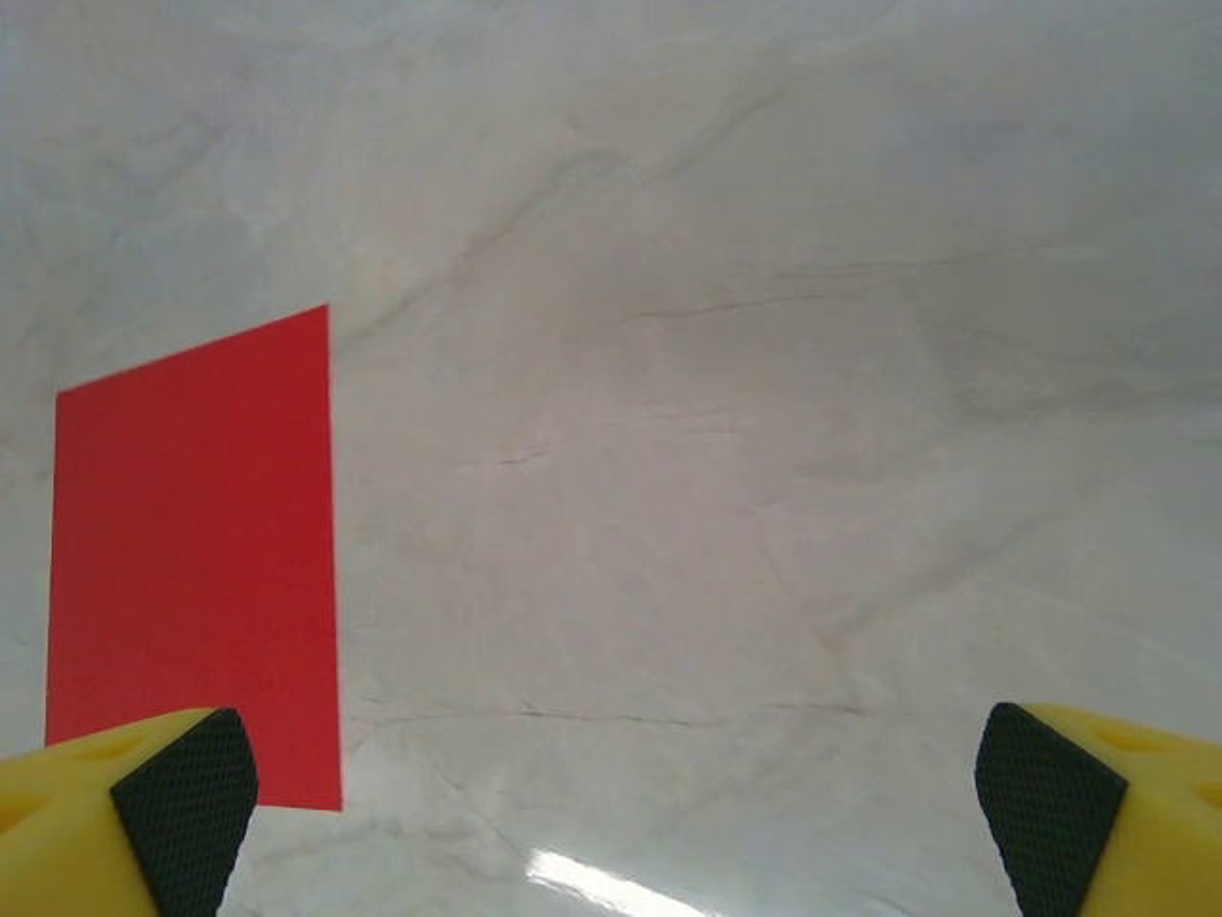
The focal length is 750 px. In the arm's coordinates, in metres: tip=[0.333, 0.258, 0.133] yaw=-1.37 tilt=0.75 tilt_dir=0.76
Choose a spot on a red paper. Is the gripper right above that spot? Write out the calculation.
Red paper: at (193, 558)
Spot straight below the gripper: (814, 656)
Offset right in the picture ≈ -0.257 m
Offset up in the picture ≈ 0.030 m
Picture right, in the arm's axes = (cos(yaw), sin(yaw)) = (cos(-1.37), sin(-1.37)) = (0.199, -0.980)
Picture up, in the arm's axes = (-sin(yaw), cos(yaw)) = (0.980, 0.199)
Move = offset right × picture right + offset up × picture up = -0.257 × (0.199, -0.980) + 0.030 × (0.980, 0.199) = (-0.022, 0.258) m
New position = tip + move = (0.333, 0.258) + (-0.022, 0.258) = (0.311, 0.516) m
Distance to move = √((-0.022)² + 0.258²) = 0.259 m
Lined up (within 0.02 m)? 0.259 ≥ 0.02, so no
